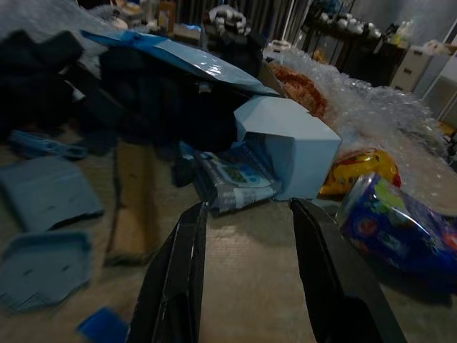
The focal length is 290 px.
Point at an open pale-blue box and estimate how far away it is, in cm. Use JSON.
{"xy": [289, 146], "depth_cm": 24.0}
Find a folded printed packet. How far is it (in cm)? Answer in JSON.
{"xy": [235, 182], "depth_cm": 25.3}
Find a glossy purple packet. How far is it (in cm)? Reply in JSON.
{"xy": [399, 226], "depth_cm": 19.8}
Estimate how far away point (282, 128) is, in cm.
24.2
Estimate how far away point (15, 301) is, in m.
0.152
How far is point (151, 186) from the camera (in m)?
0.250
